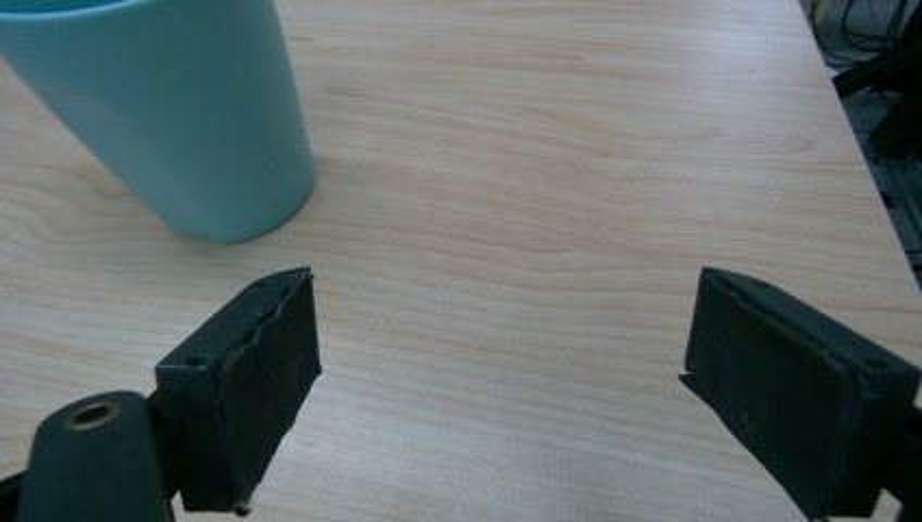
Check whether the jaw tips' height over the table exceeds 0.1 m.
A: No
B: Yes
A

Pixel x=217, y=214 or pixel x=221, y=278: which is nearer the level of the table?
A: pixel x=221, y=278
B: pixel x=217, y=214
A

